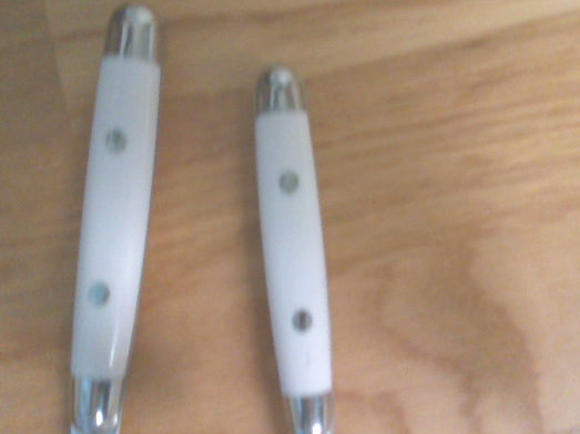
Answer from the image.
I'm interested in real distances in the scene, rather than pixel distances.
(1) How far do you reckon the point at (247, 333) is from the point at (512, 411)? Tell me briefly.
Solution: roughly 7.9 centimetres
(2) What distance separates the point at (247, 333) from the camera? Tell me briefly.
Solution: Maybe 19.3 centimetres.
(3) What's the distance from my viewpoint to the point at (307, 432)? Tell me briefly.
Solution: 18.1 centimetres from the camera.
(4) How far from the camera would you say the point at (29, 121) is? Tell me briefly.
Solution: It's about 19.2 centimetres away.
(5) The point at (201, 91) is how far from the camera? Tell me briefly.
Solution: 19.1 centimetres from the camera.
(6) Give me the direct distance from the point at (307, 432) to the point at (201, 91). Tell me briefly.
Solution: That's roughly 9.8 centimetres.
